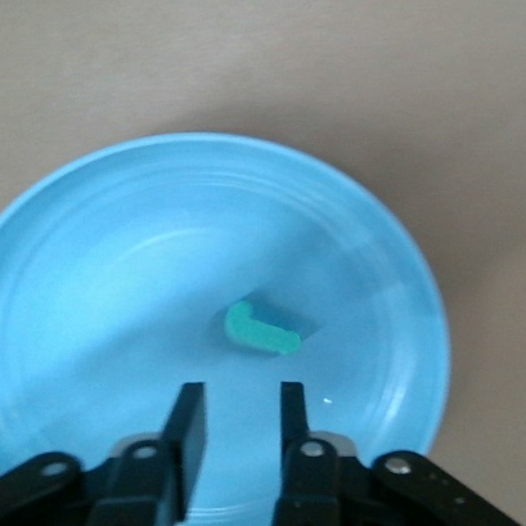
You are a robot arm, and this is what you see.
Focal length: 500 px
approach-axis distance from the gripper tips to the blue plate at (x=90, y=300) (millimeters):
46
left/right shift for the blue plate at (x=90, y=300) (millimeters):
left by 66
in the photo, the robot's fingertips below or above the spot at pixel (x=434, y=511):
above
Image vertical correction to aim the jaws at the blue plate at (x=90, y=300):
up
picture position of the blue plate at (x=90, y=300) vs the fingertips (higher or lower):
higher
